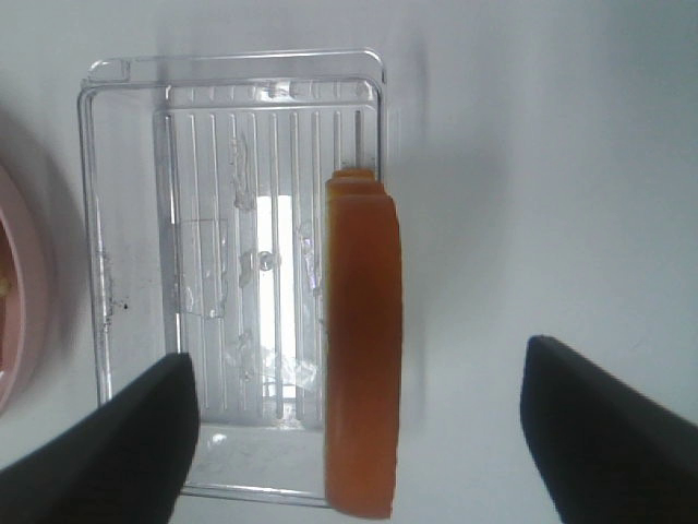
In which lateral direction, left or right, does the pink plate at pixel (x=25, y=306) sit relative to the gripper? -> Left.
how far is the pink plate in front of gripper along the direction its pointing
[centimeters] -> 14.4 cm.
